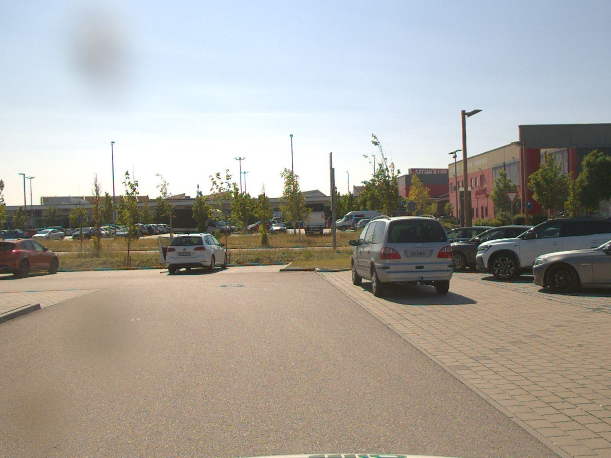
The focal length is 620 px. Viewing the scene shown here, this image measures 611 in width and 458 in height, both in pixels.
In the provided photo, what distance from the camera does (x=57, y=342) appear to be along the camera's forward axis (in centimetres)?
834

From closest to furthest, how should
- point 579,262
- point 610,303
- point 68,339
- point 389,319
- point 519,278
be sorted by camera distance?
point 68,339, point 389,319, point 610,303, point 579,262, point 519,278

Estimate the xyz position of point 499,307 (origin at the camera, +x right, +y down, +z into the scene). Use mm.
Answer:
(3683, 1418, 11597)

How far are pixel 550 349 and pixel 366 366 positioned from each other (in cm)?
247

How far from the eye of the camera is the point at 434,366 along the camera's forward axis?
6.86 meters

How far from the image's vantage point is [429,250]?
13358 millimetres

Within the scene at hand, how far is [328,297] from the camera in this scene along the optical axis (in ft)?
45.5

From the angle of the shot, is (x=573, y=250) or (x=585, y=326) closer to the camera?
(x=585, y=326)

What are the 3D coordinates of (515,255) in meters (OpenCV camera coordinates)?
(5.92, 0.72, 17.22)

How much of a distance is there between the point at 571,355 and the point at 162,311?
711 cm

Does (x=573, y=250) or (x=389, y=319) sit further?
(x=573, y=250)

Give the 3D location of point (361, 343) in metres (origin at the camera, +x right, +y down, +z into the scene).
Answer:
(0.75, 1.47, 8.29)

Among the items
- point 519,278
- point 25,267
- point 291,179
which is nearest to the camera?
point 519,278

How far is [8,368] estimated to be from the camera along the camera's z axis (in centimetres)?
677

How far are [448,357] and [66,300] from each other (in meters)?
9.19

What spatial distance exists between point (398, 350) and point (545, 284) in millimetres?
7638

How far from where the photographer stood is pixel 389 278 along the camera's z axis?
43.8ft

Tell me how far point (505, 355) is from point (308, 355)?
7.75 feet

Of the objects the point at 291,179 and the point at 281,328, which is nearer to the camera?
the point at 281,328

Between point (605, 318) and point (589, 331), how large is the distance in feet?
4.33

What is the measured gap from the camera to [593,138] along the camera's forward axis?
235 ft

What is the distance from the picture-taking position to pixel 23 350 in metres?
7.82

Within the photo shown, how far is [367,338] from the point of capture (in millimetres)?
8640
